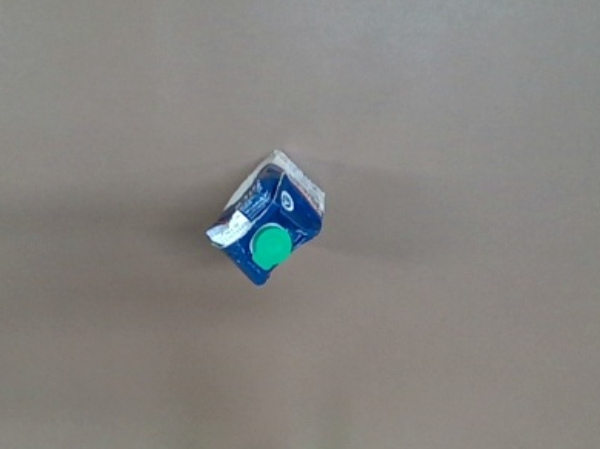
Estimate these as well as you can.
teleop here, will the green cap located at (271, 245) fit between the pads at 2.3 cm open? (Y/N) N.
